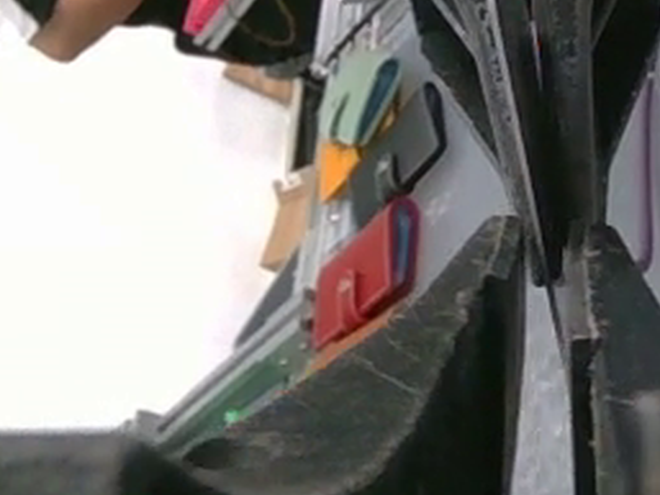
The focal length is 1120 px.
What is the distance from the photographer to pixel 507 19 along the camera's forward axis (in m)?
0.18

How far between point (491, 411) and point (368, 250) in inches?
26.61

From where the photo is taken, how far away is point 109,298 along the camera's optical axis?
3.08m

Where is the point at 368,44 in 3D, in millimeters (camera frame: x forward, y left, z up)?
(1018, -35, 184)

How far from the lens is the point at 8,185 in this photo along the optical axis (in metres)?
3.04

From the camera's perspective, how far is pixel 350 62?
949mm

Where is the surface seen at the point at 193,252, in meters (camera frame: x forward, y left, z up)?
(3.178, 0.345, -0.004)

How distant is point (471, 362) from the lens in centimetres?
10.2

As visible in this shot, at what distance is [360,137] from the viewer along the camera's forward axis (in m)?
0.87

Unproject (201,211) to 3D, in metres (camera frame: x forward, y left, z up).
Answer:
(3.203, 0.331, 0.106)

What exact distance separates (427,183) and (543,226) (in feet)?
2.05

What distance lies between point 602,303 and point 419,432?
3.2cm

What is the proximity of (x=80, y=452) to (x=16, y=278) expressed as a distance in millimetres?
3063

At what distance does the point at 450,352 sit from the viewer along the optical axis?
97 millimetres

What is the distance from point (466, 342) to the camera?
3.98 inches

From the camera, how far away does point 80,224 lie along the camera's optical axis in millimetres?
3081
